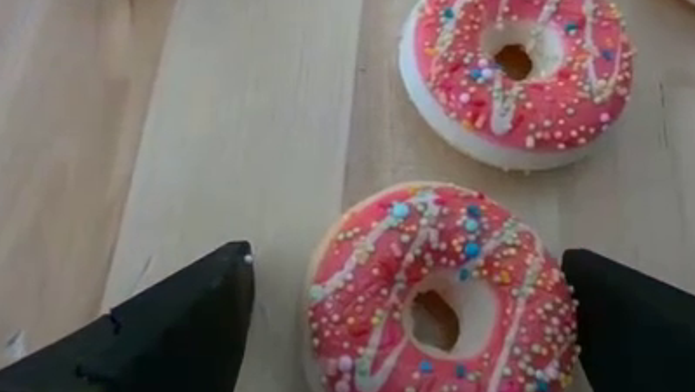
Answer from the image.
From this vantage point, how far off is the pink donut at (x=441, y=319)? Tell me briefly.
About 108 millimetres.
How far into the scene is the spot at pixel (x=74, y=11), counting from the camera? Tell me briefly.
Around 129 millimetres.
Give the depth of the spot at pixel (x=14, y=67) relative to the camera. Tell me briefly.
That's 124 millimetres.
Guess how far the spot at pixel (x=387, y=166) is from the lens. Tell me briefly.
It's 122 millimetres away.
